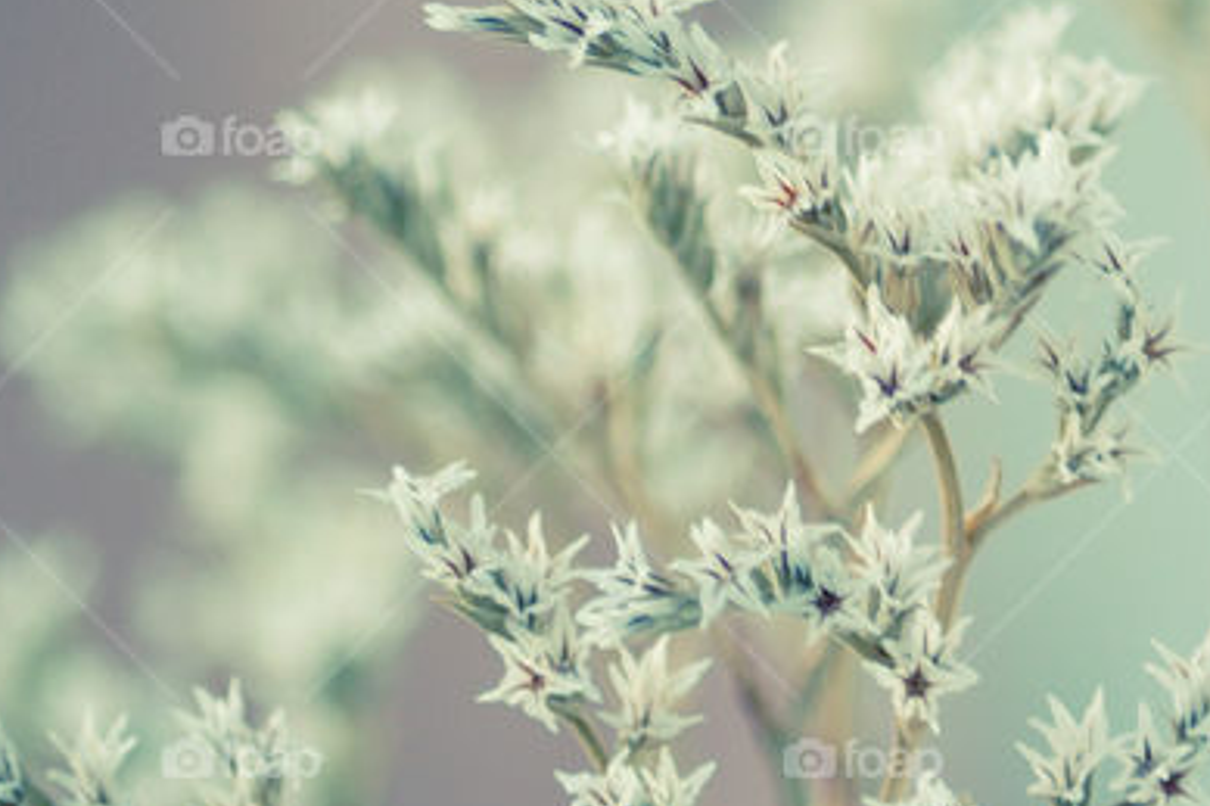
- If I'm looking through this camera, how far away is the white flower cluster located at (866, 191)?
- 15.5 cm.
